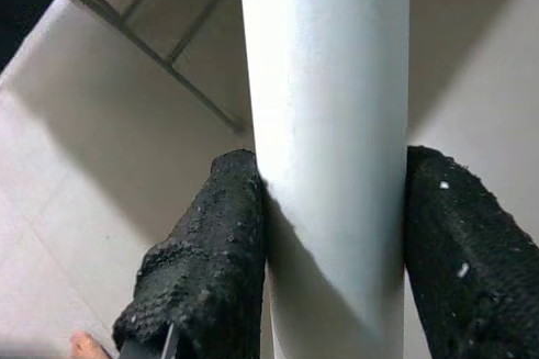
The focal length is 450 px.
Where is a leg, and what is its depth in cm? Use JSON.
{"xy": [323, 29], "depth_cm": 7.0}
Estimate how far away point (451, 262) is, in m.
0.066
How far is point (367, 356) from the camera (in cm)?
8.7
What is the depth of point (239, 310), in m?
0.061
